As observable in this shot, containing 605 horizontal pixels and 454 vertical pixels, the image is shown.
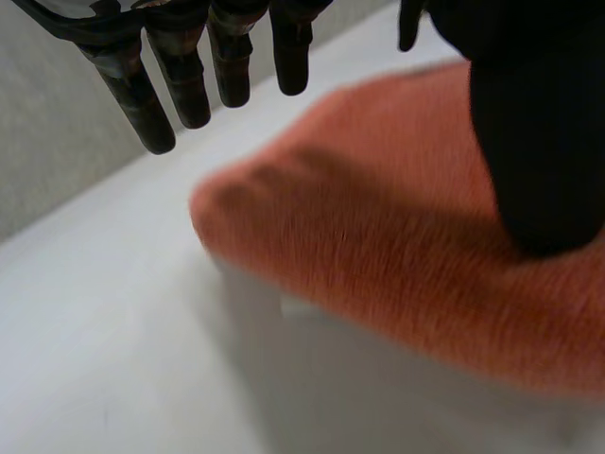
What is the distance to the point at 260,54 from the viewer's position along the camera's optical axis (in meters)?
0.706

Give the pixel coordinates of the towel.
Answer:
(378,246)

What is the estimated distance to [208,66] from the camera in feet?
2.148

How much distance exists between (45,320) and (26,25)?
0.469 m

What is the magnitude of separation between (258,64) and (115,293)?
572 millimetres

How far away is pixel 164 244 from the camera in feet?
0.993

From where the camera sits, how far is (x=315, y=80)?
536 mm

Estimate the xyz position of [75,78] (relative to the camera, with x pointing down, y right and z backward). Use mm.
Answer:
(-231, -346, -558)

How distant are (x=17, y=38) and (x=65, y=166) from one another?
0.182 metres

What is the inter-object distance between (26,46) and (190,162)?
12.11 inches

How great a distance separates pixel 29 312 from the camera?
28.7 cm

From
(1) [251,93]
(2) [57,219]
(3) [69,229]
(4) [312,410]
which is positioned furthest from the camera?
(1) [251,93]

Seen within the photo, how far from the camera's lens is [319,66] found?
0.606 m

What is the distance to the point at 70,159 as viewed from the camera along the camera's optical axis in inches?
22.93

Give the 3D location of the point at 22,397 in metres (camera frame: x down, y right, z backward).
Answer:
(0.099, -0.166, -0.217)

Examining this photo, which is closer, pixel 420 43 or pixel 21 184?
pixel 420 43

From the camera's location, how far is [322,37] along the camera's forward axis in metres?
0.767

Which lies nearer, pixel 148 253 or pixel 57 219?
pixel 148 253
